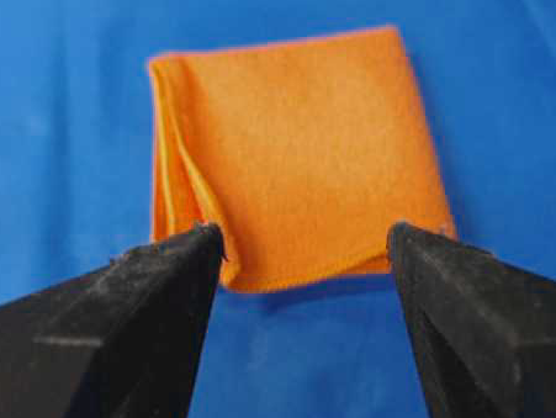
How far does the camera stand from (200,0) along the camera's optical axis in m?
0.498

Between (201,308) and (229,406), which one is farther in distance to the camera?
(229,406)

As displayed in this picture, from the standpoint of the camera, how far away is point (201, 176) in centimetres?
39.0

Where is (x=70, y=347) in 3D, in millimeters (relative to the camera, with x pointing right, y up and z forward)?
(-22, -15, 87)

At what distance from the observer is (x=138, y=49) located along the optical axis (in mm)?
475

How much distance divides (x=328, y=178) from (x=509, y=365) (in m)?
0.308

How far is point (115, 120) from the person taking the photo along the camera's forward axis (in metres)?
0.442

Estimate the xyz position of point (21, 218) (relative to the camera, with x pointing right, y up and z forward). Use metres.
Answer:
(-0.129, -0.005, 0.407)

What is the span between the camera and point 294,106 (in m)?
0.418

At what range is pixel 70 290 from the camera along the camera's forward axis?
108 mm

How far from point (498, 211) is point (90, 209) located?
20.2cm

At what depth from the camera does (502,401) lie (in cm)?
8.9

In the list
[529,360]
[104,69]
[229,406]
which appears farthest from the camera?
[104,69]

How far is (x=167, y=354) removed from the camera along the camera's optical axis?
12.5 centimetres

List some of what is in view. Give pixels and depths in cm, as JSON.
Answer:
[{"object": "orange towel", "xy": [296, 153], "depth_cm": 40.3}]

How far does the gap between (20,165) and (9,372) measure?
1.202ft

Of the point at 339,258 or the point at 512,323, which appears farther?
the point at 339,258

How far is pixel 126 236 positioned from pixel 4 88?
13.7 centimetres
